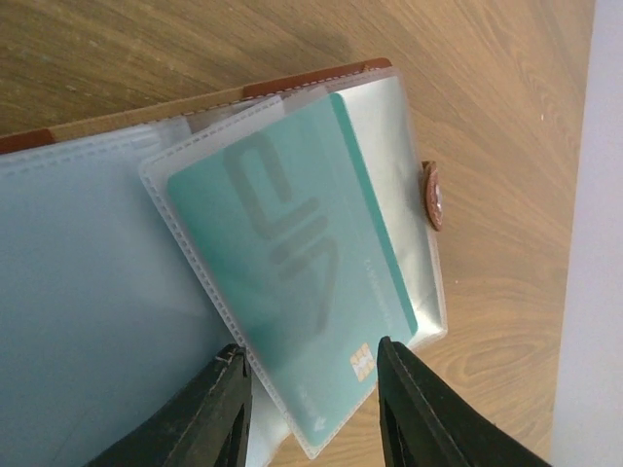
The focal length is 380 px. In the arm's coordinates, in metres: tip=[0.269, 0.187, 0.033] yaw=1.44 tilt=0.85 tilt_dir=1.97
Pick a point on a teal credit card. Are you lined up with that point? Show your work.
Teal credit card: at (292, 263)
Going straight down, the gripper lands at: (286, 354)
Offset right in the image ~ 0.000 m
Offset up in the image ~ 0.025 m
Image right, in the arm's axes = (cos(yaw), sin(yaw)) = (cos(1.44), sin(1.44)) = (0.130, 0.991)
Image up, in the arm's axes = (-sin(yaw), cos(yaw)) = (-0.991, 0.130)
Move = offset right * image right + offset up * image up = 0.000 * (0.130, 0.991) + 0.025 * (-0.991, 0.130) = (-0.025, 0.003) m
Target = tip + move = (0.269, 0.187) + (-0.025, 0.003) = (0.244, 0.190) m
Length of the move = sqrt((-0.025)**2 + 0.003**2) = 0.025 m
Lined up (within 0.02 m)? 0.025 >= 0.02, so no
